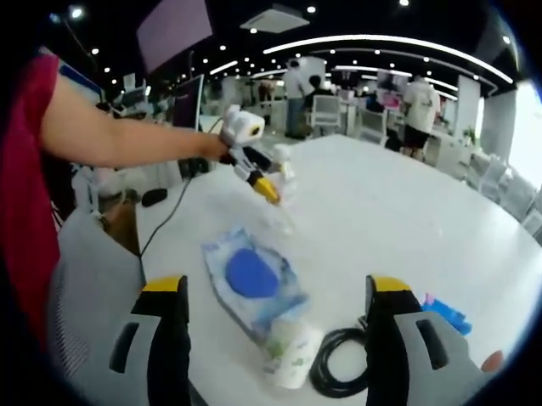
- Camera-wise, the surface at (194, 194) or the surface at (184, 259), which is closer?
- the surface at (184, 259)
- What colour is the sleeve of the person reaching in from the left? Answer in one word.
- Red
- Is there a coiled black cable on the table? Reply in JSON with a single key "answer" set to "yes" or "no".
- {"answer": "yes"}
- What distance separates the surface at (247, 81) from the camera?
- about 445.2 centimeters
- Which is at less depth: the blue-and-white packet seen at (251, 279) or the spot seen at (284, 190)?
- the blue-and-white packet
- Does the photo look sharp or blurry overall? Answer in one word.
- Blurry
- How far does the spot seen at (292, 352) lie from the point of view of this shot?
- about 14.2 centimeters
